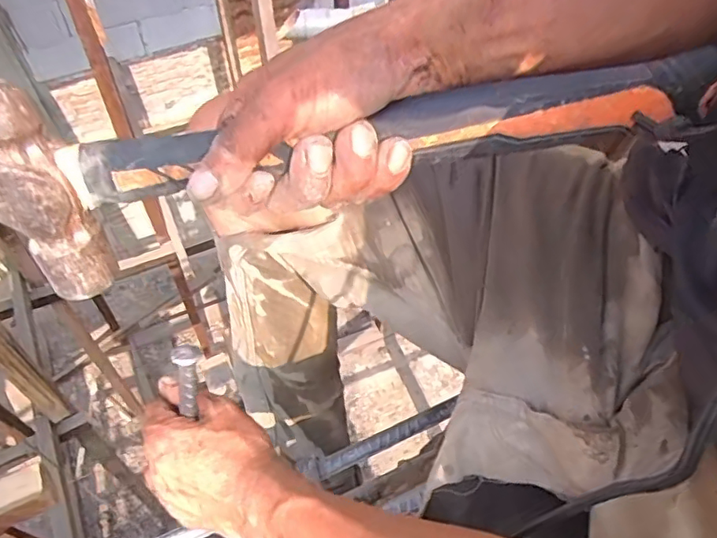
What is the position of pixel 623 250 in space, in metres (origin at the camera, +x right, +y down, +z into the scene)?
(0.168, -0.012, 0.364)

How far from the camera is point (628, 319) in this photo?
1.092ft

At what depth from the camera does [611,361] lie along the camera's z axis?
0.323 metres

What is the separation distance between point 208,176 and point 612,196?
28.2 cm

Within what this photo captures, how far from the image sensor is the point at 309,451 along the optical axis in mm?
606

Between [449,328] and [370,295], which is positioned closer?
[449,328]

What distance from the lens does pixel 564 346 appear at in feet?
1.083

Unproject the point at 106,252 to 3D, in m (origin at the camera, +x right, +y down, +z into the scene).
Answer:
(-0.142, -0.009, 0.310)

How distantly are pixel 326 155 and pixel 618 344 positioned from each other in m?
0.200

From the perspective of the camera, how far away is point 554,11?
0.288 metres

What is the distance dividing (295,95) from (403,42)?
0.058 metres

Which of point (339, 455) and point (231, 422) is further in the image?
point (339, 455)

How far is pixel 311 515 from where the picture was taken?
0.307 meters

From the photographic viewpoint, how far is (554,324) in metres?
0.341

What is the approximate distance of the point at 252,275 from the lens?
20.46 inches

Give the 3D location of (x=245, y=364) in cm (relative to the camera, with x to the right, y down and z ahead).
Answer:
(-11.5, 9.8, 57.0)

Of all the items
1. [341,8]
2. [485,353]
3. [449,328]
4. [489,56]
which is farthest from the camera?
[341,8]

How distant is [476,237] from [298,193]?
0.571 ft

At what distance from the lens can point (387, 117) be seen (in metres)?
0.272

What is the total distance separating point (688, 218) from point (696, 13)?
0.348ft

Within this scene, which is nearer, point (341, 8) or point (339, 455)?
point (339, 455)

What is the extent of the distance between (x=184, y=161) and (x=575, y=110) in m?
0.190

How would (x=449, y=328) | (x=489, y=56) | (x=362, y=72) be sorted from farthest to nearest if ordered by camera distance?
(x=449, y=328)
(x=489, y=56)
(x=362, y=72)
